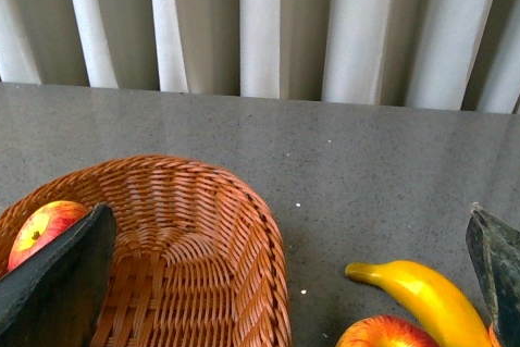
How far forward, along the gripper's axis, is the basket near (194, 312) from the tips of the jaws? Tell me briefly. Answer: 5.5 inches from the fingertips.
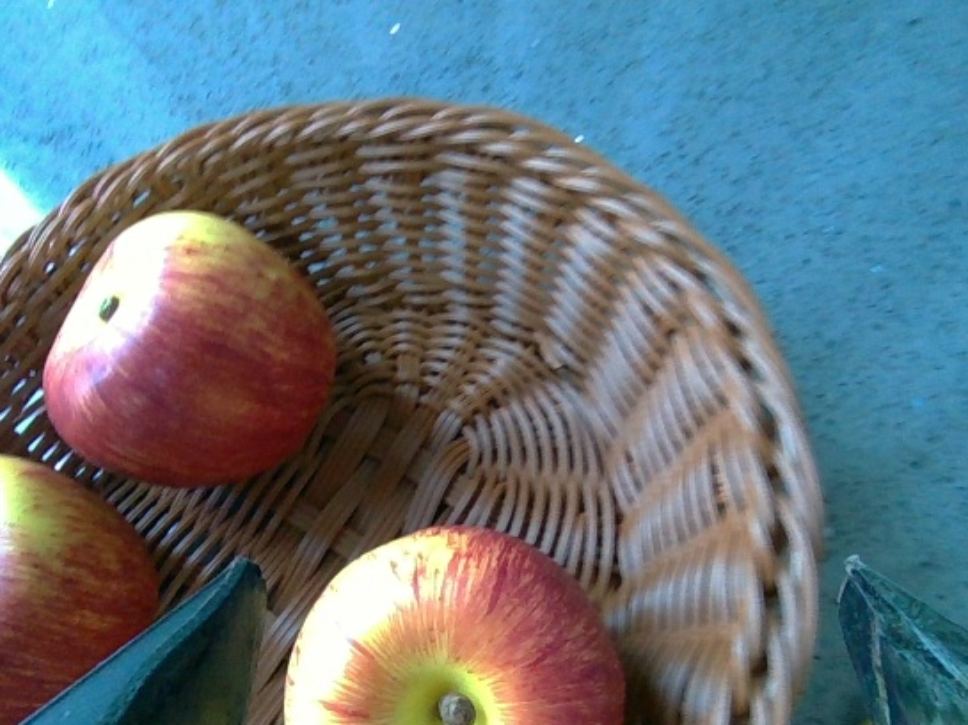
How far forward, along the gripper's axis, is the apple basket near (563, 377) from the tips of the jaws? Tell me briefly. Answer: 5.4 inches from the fingertips.
